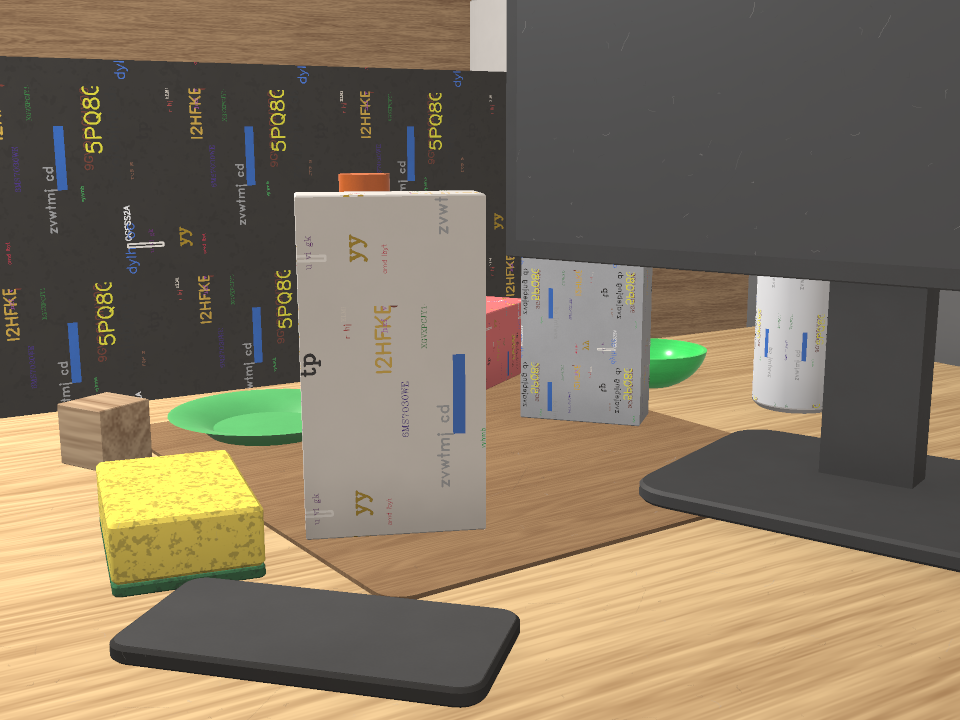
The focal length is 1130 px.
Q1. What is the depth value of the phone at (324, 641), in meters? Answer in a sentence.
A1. Measured from the camera, the phone at (324, 641) is 0.463 meters away.

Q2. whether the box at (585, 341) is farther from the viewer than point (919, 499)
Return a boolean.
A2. true

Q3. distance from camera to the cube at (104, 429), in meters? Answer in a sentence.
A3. The camera is separated from the cube at (104, 429) by 0.719 meters.

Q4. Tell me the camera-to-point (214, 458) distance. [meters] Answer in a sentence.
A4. From the lens, point (214, 458) is about 0.626 meters away.

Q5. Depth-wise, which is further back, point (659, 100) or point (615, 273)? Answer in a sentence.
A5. Checking point (659, 100) against point (615, 273), the farther from the camera turns out to be point (615, 273).

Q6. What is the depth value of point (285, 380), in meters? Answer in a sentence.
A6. The estimated depth of point (285, 380) from the camera is 1.282 meters.

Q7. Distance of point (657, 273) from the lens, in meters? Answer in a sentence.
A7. The depth of point (657, 273) is 4.163 meters.

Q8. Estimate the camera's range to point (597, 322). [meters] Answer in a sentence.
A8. In camera coordinates, point (597, 322) has a depth of 0.819 meters.

